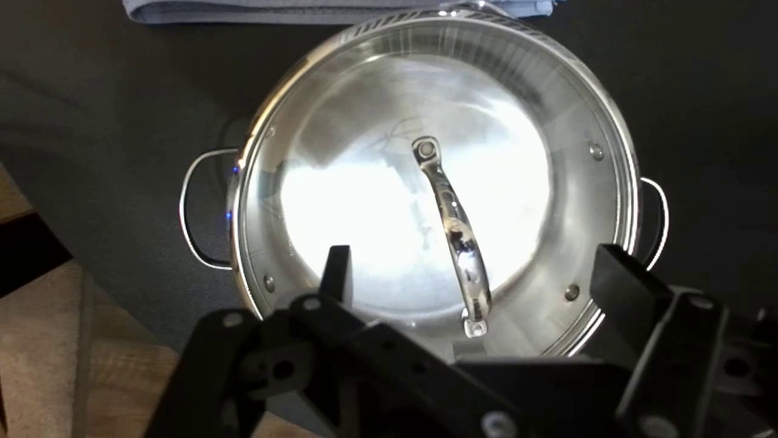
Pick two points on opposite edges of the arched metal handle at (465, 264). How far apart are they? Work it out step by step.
Physical span: about 10.7 cm
Opposite edges: (428, 136), (485, 333)
Span in pixels = sqrt((485 - 428)^2 + (333 - 136)^2) = 205 px
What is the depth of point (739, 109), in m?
0.381
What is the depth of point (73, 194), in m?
0.356
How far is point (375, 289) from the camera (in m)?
0.391
